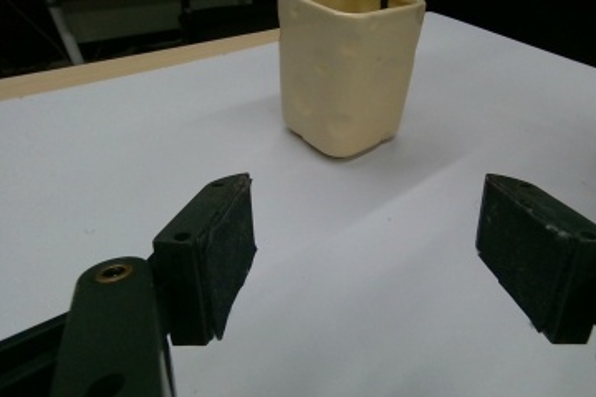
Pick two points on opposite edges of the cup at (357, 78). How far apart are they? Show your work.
Real size ≈ 9.8 cm
Edges: (280, 78), (409, 78)
Size in pixels = 409 - 280 = 129 px
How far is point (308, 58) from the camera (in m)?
0.24
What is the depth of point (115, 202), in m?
0.23
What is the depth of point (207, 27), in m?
1.10
